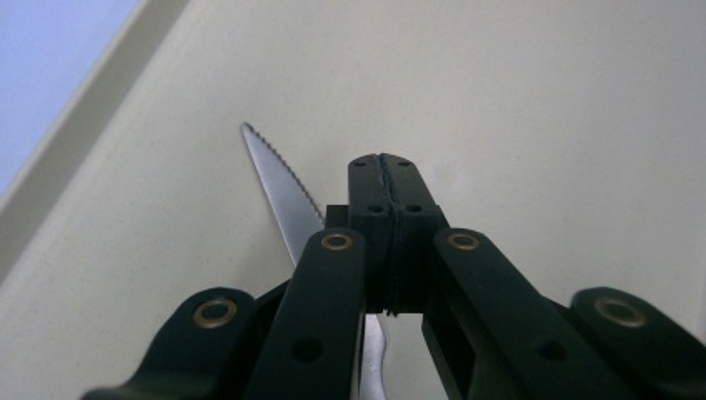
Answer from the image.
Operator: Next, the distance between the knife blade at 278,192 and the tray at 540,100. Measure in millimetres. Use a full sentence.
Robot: The 3D distance between the knife blade at 278,192 and the tray at 540,100 comes to 126 mm.
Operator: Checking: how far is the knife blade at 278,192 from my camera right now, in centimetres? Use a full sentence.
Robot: From where the picture was taken, the knife blade at 278,192 is about 13.9 cm away.
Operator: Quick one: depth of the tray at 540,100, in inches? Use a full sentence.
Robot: Measured from the camera, the tray at 540,100 is 6.5 in away.
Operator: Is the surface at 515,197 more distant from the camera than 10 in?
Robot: nope
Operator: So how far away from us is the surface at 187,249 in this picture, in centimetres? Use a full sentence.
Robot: The camera sees the surface at 187,249 at a depth of 13.0 cm.
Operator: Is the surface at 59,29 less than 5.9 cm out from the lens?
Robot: nope
